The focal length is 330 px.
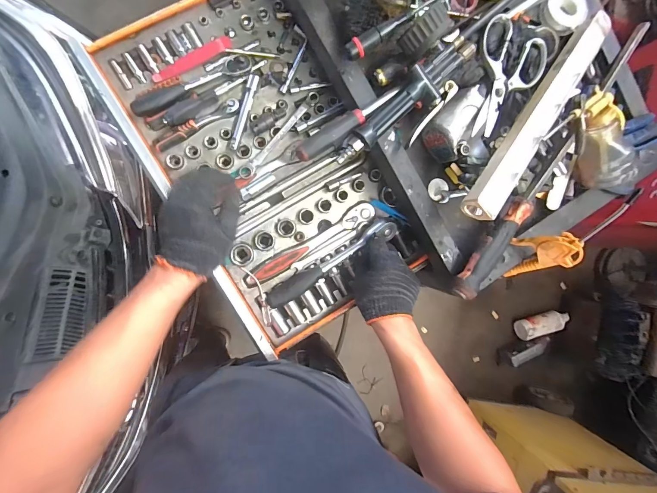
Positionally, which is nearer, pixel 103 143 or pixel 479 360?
pixel 103 143

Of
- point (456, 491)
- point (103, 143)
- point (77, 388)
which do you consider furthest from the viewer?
point (103, 143)

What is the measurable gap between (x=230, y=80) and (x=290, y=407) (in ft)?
1.638

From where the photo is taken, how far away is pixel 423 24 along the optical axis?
0.433 m

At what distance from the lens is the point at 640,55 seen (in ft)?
3.447

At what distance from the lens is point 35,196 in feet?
2.118

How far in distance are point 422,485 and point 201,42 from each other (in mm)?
655

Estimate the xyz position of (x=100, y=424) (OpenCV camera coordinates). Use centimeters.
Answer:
(-23.5, 18.3, 34.2)

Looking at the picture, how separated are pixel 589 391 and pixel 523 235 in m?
1.607

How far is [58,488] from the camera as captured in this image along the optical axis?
0.993ft

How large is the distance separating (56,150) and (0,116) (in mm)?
94

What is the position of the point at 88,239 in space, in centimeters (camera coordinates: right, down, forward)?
(-51.8, -1.4, 71.6)

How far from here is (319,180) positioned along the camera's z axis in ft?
1.894

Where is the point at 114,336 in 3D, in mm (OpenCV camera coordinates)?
(-233, 98, 362)

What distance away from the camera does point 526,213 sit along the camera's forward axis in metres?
0.511

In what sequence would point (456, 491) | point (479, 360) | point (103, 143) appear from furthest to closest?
1. point (479, 360)
2. point (103, 143)
3. point (456, 491)

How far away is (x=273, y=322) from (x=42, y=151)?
57.3 cm

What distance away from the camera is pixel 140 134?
518 millimetres

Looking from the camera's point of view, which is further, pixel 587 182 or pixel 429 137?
pixel 587 182

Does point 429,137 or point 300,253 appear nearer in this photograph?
point 429,137

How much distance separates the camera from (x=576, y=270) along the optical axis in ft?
5.001

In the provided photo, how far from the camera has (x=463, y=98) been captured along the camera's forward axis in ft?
1.560

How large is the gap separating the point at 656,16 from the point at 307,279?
1.536 m
